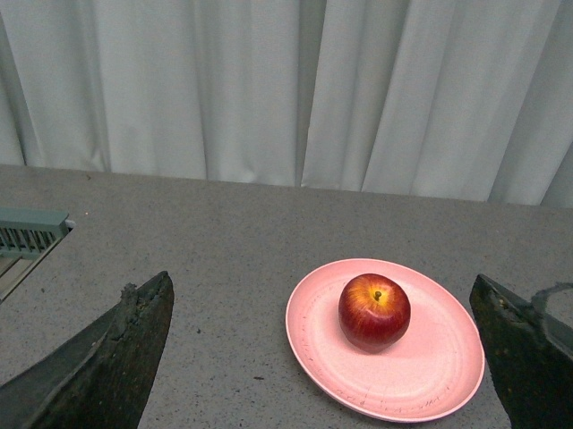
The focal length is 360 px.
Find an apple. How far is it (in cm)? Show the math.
Location: (372, 303)
Edge pixels: (352, 278), (393, 343)
Span in pixels = √((393 - 352)² + (343 - 278)²) = 77 px
Physical span ≈ 8.1 cm
Distance = focal length × physical span / span in pixels = 360 × 8.1 / 77 = 37.9 cm
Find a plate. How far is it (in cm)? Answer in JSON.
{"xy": [426, 375], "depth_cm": 38.7}
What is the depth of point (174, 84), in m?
0.663
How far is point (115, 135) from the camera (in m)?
0.729
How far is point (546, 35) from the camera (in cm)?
57.6
